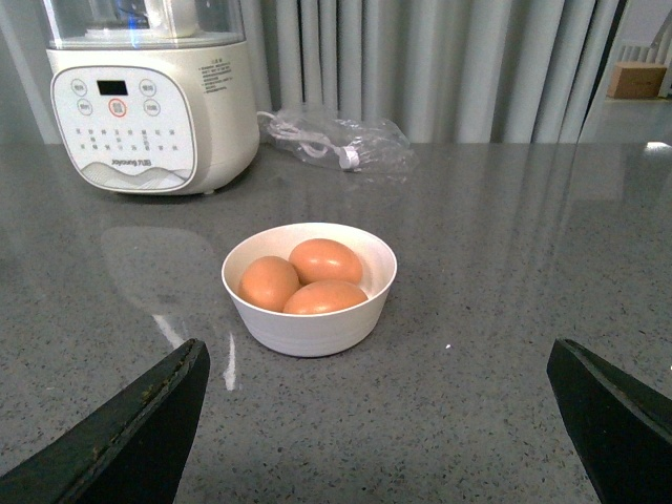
> what depth is the spot at pixel column 311, row 447 at
Measure in millimetres. Use a full sentence.
The depth of the spot at pixel column 311, row 447 is 219 millimeters.
> Find the depth of the spot at pixel column 464, row 423. Measure in millimetres. Use a full sentence.
The camera sees the spot at pixel column 464, row 423 at a depth of 230 millimeters.
> In the actual world, the spot at pixel column 311, row 447 is how far from the spot at pixel column 567, row 167 (millimetres)? Use a full sentence.
The spot at pixel column 311, row 447 and the spot at pixel column 567, row 167 sit about 565 millimeters from each other.
> I need to know if the spot at pixel column 395, row 395 is closer than 100 millimeters to the camera.
Nope.
> Find out if the spot at pixel column 337, row 343 is farther than 200 millimeters from the camera
Yep.
> Please verify whether the lens is less than 500 millimeters from the spot at pixel column 263, row 398.
Yep.
